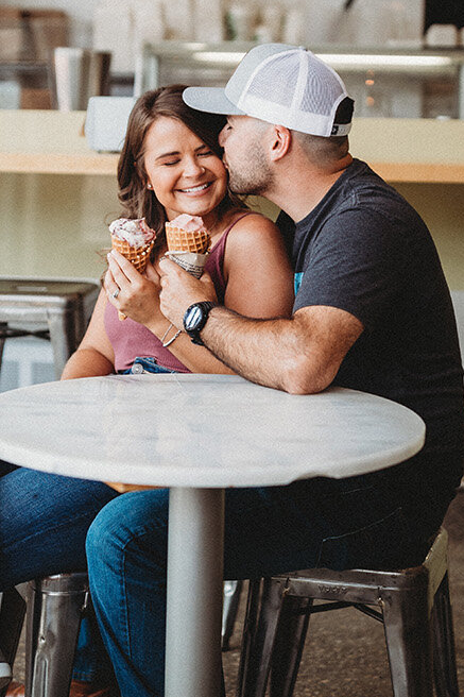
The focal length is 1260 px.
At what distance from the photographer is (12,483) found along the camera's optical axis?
6.87 feet

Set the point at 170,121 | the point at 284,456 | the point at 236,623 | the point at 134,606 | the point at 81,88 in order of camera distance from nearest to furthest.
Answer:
the point at 284,456 < the point at 134,606 < the point at 170,121 < the point at 236,623 < the point at 81,88

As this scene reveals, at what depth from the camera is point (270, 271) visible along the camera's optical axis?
206cm

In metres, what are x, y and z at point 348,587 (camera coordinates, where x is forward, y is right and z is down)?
(2.05, 0.19, 0.37)

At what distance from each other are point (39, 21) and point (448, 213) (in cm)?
334

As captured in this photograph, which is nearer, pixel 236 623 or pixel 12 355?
pixel 236 623

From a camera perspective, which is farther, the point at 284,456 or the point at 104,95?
the point at 104,95

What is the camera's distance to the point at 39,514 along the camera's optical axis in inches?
80.6

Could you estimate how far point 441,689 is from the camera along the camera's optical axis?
237 centimetres

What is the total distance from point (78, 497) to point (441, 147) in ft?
7.14

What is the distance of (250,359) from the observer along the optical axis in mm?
1900

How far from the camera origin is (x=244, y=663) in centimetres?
233

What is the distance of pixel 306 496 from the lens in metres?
1.92

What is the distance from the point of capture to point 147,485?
5.01 ft

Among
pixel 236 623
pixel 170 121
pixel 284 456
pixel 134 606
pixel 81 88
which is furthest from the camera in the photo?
pixel 81 88

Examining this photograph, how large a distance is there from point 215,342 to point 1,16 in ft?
16.3

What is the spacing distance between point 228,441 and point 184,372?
615mm

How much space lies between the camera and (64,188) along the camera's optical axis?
404 cm

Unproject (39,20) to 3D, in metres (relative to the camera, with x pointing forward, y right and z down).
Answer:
(6.40, -0.99, -1.69)

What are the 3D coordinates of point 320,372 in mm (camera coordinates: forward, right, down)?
(1859, 129, 34)

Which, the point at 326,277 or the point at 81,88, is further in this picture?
the point at 81,88

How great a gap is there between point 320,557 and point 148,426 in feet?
1.53

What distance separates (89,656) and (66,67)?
2.39 meters
